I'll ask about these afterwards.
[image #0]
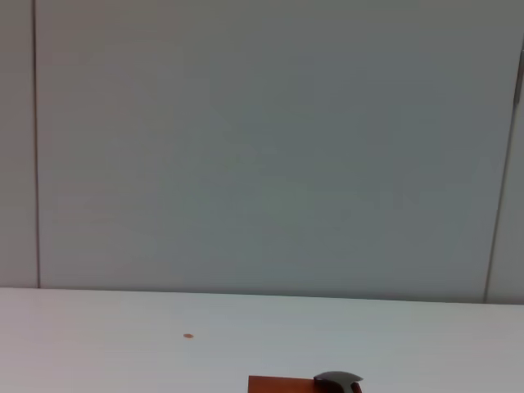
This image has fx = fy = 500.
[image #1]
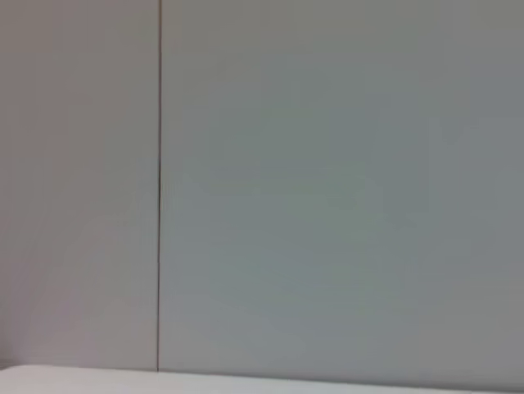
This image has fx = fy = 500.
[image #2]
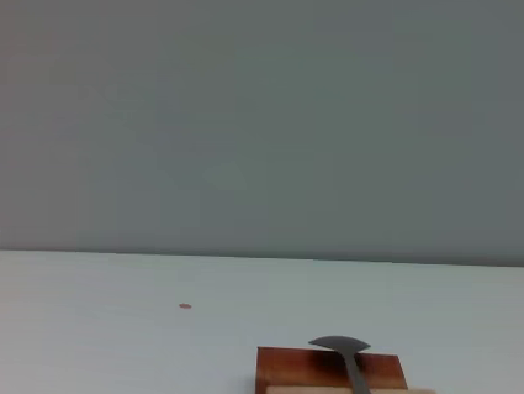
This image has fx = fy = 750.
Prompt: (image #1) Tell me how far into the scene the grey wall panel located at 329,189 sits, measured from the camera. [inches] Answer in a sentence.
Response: It's roughly 19.6 inches from the lens.

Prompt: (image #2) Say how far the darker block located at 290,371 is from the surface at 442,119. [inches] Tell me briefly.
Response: 9.2 inches

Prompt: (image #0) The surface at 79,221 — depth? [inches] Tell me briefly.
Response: 16.8 inches from the camera.

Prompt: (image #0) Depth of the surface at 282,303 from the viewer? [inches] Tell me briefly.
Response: Depth: 16.9 inches.

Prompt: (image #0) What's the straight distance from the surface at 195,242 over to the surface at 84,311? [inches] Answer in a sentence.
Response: The distance is about 4.1 inches.

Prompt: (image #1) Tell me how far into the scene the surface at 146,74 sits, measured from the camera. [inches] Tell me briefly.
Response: Approximately 20.0 inches.

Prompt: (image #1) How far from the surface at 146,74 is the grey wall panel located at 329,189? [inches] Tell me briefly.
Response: Estimated: 8.6 inches.

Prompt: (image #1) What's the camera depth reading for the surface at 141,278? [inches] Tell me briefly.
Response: Somewhere near 20.8 inches.

